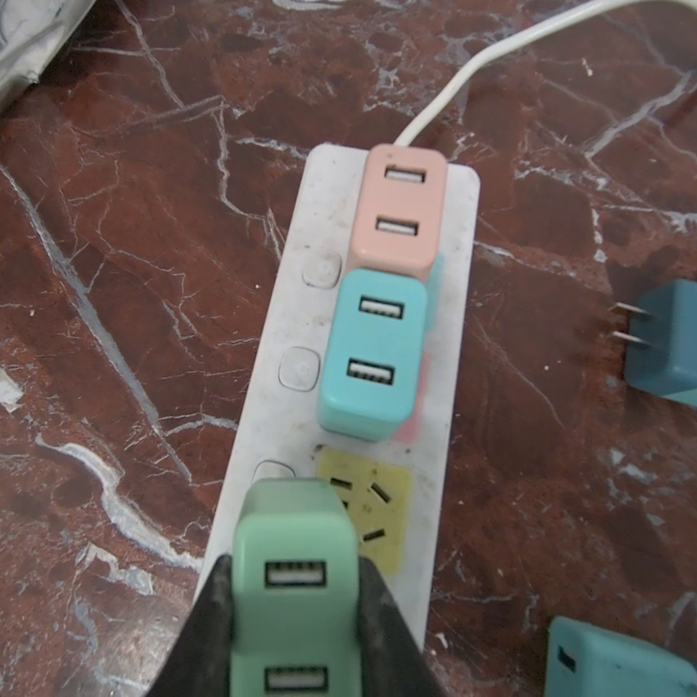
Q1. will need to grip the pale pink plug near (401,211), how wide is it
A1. ~0.026 m

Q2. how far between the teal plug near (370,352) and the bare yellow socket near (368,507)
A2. ~0.061 m

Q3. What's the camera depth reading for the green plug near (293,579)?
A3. ~0.076 m

